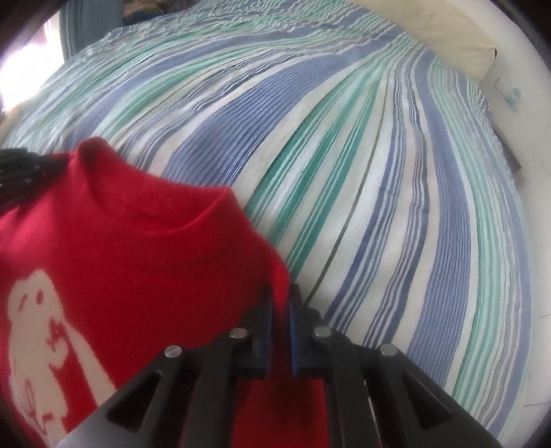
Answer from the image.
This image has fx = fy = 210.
Pixel x=257, y=317 to pixel x=374, y=214, how far?
(A) 4.5 cm (B) 9.5 cm
(B) 9.5 cm

For this image, determine the depth of pixel x=190, y=332.
(A) 9.3 cm (B) 4.6 cm
(A) 9.3 cm

Give me the depth of pixel x=423, y=131.
(A) 9.8 cm (B) 20.1 cm
(B) 20.1 cm

How much distance lies between pixel x=190, y=332 and pixel x=423, y=131, point to point?
(A) 56.4 cm (B) 31.4 cm (C) 101.2 cm
(B) 31.4 cm

Under 40 cm from the camera, pixel x=313, y=83?
(A) Yes (B) No
(A) Yes

Pixel x=374, y=214 is less than 30 cm from camera, true?
(A) Yes (B) No
(A) Yes

